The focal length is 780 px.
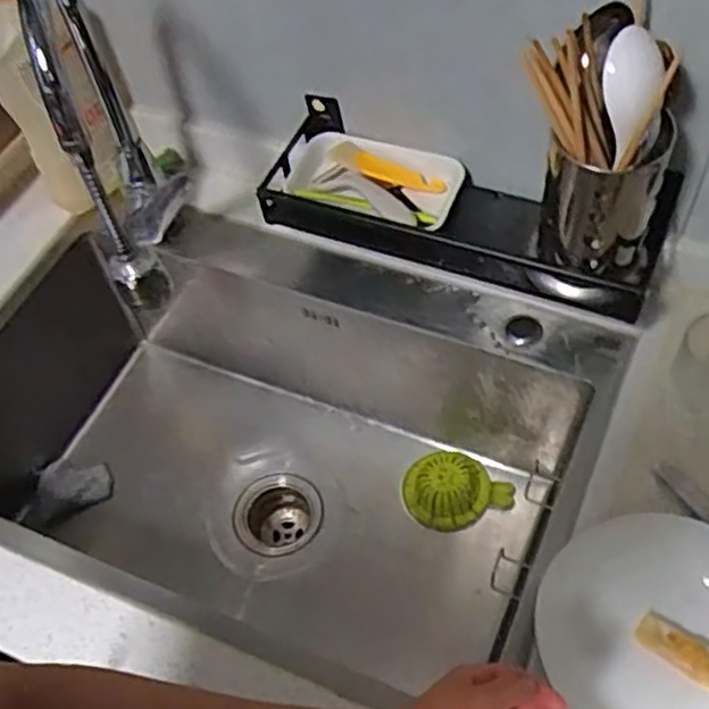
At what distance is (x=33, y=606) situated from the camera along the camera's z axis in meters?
0.68

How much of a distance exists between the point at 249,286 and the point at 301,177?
0.14 metres

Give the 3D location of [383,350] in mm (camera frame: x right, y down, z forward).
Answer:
(33, -3, 885)

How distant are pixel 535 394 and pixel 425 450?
0.639ft

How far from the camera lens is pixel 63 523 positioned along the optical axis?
93.0 centimetres

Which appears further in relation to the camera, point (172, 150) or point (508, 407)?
point (172, 150)

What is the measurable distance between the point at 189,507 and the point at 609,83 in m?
0.66

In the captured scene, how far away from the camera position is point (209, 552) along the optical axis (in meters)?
0.92

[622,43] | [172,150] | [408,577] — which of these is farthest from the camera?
[172,150]

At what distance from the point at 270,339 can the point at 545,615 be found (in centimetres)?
48.6

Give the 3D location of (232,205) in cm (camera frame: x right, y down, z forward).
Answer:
(-14.1, -17.1, 92.6)

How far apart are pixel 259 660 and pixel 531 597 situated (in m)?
0.24

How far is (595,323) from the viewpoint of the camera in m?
0.79

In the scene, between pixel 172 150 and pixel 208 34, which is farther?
pixel 172 150

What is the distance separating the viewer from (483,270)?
75.9cm

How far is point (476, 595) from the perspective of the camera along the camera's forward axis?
82.5 centimetres

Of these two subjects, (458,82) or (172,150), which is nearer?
(458,82)

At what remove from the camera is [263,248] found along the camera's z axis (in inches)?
35.51

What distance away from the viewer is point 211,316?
98.2 cm

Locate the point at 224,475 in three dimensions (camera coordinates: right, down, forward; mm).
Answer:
(-163, 153, 979)

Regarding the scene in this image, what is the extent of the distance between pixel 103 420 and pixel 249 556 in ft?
0.86

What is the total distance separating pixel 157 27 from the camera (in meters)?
0.88

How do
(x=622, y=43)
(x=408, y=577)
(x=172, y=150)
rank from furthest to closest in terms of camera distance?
1. (x=172, y=150)
2. (x=408, y=577)
3. (x=622, y=43)
